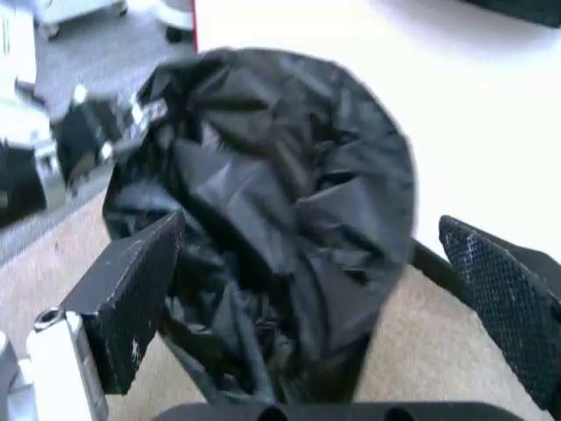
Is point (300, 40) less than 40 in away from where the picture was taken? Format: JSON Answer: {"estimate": true}
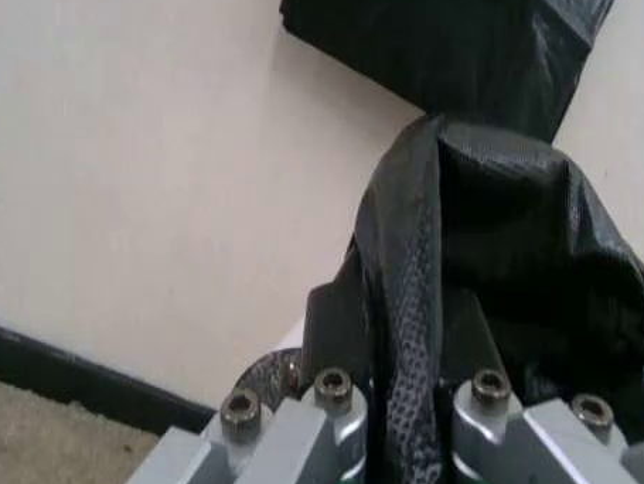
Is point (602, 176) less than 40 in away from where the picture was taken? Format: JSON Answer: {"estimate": true}
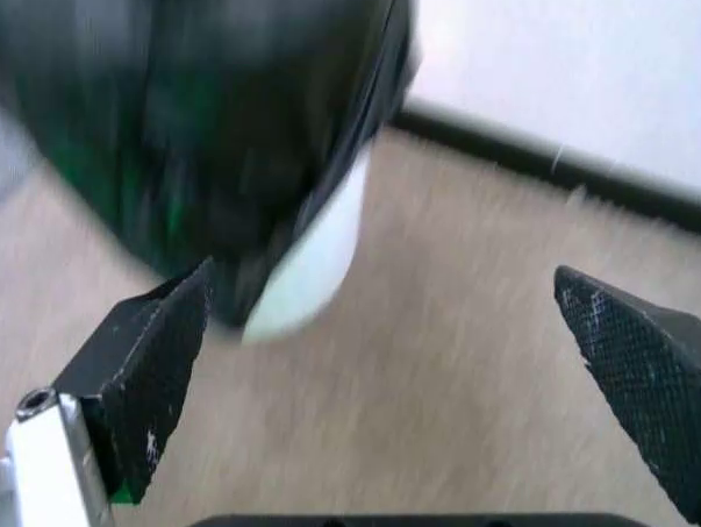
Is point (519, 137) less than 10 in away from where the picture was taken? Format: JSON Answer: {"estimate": false}
